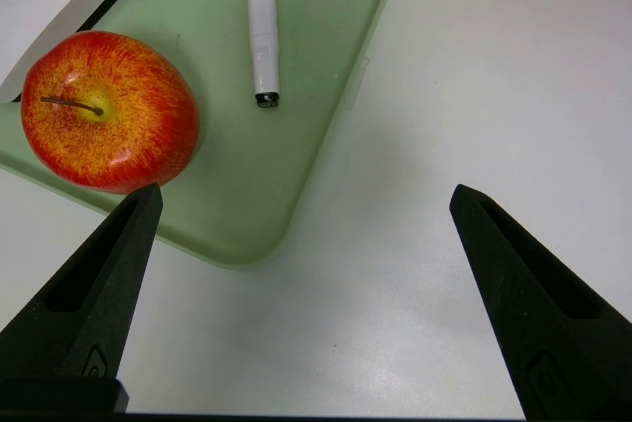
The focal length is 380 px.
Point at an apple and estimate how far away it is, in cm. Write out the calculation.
Pixel: (108, 103)
Edge pixels: (91, 187), (129, 37)
Apparent size = sqrt((129 - 91)^2 + (187 - 37)^2) = 155 px
Physical size ≈ 6.9 cm
Depth = focal length * physical size / apparent size = 380 * 6.9 / 155 = 16.9 cm
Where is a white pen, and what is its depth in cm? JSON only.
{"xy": [270, 63], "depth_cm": 20.7}
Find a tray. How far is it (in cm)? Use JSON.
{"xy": [233, 196], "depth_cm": 22.6}
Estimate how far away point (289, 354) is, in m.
0.224
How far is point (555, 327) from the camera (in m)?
0.071
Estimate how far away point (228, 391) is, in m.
0.230
